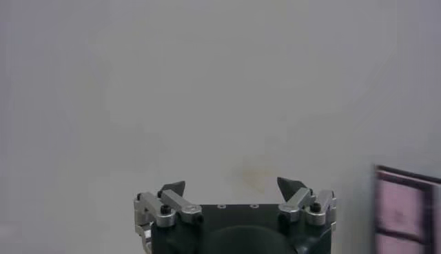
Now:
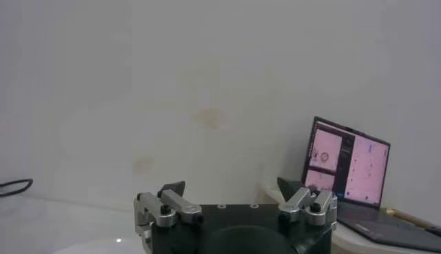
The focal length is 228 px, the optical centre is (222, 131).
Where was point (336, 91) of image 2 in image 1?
[397, 132]
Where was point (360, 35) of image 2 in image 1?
[413, 66]
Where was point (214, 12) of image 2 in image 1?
[245, 66]
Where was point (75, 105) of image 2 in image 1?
[112, 173]
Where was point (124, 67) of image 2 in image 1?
[158, 131]
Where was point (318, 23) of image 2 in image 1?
[359, 61]
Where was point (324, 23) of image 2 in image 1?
[366, 60]
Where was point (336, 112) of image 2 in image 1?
[403, 156]
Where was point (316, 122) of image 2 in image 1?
[377, 171]
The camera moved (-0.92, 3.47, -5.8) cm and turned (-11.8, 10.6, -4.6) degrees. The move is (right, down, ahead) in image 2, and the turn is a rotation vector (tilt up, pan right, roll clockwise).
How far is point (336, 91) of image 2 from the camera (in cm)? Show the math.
Same point in image 1: (397, 132)
Lens distortion: small
Corrected for the turn = (397, 132) rotated by (11.8, -10.6, 4.6) degrees = (341, 98)
Disparity in y = 98 - 91 = 7 px, too small to triangulate
Depth by eye ≈ 83.3 cm
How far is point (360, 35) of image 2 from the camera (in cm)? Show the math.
Same point in image 1: (413, 66)
Lens distortion: small
Corrected for the turn = (413, 66) rotated by (11.8, -10.6, 4.6) degrees = (366, 37)
Disparity in x = 366 - 360 = 6 px, too small to triangulate
Depth by eye ≈ 84.5 cm
